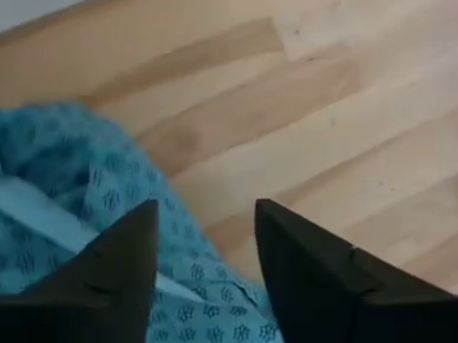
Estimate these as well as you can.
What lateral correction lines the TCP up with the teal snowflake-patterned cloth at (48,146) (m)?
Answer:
It's 0.082 m left.
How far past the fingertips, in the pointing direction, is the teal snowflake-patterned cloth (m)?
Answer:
About 0.107 m, forward only.
